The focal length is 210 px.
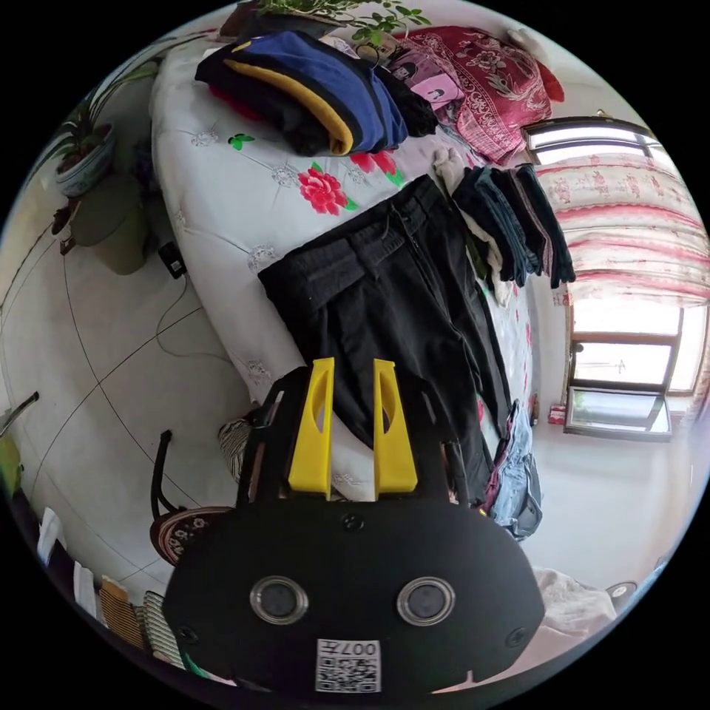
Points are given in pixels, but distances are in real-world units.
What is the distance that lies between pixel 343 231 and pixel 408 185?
0.259 metres

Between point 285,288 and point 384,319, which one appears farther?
point 384,319

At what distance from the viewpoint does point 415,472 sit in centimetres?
6.4

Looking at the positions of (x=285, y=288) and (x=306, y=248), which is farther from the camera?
(x=306, y=248)

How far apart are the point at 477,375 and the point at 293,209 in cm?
50.7

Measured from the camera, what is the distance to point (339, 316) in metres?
0.230

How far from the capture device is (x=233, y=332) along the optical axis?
205 millimetres

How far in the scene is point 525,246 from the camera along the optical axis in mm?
442

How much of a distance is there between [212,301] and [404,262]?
26.8 cm

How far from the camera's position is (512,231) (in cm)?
42.7

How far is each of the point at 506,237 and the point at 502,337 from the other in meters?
0.463

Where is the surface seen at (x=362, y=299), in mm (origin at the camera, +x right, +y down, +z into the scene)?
(6, -75, 250)

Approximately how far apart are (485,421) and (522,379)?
912 millimetres

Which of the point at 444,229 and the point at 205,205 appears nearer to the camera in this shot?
the point at 205,205

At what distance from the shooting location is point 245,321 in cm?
20.1

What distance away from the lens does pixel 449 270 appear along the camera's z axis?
36.7 centimetres

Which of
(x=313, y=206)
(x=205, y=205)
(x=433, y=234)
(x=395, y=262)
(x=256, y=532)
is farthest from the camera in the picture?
(x=433, y=234)

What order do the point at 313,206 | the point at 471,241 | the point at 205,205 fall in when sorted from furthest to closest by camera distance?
the point at 471,241 > the point at 313,206 > the point at 205,205

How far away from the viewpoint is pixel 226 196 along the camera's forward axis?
15.9 centimetres

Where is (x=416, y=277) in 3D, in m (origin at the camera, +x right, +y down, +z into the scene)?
(0.092, -0.128, 0.303)

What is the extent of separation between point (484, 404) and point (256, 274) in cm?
72.7

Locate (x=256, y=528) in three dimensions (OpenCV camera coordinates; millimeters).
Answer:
(-28, 47, 42)

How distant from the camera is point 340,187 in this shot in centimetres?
25.3
